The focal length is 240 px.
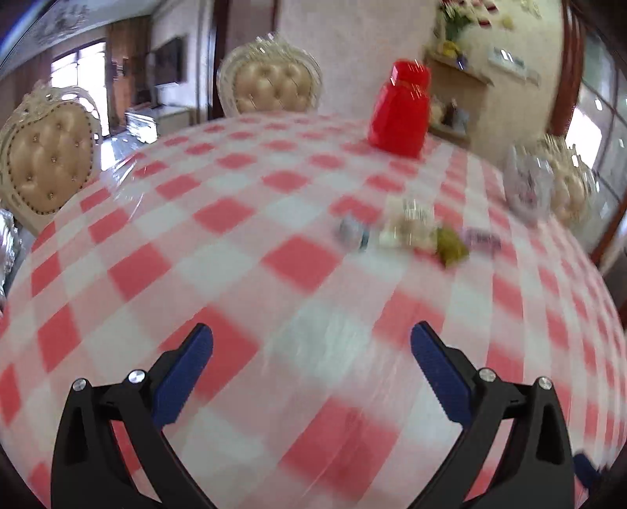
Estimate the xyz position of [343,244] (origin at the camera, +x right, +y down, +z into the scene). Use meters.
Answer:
(0.032, -0.013, 0.245)

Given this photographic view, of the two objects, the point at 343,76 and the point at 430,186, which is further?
the point at 343,76

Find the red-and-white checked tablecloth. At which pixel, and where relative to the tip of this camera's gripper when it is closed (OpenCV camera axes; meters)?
(220, 243), offset (-0.090, -0.049, 0.093)

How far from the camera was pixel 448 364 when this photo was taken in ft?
0.244

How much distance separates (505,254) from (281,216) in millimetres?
334

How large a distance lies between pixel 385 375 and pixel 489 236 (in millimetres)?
247

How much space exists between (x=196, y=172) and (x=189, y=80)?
2831 mm

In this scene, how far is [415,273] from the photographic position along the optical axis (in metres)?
0.228

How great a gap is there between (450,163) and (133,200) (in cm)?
71.6

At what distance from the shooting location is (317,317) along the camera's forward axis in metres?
0.179

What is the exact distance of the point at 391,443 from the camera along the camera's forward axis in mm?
114

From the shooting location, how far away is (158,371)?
67 millimetres

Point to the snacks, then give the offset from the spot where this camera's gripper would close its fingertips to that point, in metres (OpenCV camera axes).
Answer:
[415,233], offset (0.114, -0.061, 0.117)

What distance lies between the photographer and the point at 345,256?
233mm

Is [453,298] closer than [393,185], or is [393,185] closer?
[453,298]

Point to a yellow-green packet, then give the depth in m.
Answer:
(451,247), 0.239 m

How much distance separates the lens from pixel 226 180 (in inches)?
12.46

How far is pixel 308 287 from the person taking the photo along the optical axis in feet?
0.656

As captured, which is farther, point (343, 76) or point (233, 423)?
point (343, 76)

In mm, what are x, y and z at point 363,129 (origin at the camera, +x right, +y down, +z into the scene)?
(157, -394, 655)
